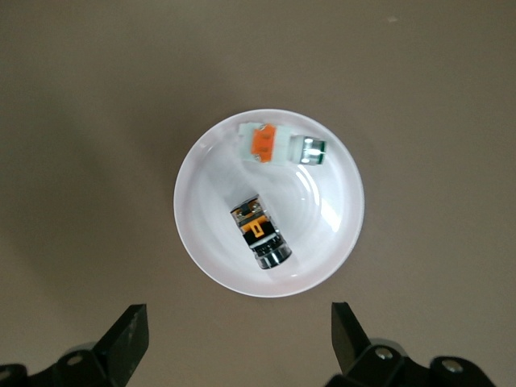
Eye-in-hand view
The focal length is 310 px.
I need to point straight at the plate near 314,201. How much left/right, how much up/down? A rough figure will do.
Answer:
right by 0.07 meters, up by 0.04 meters
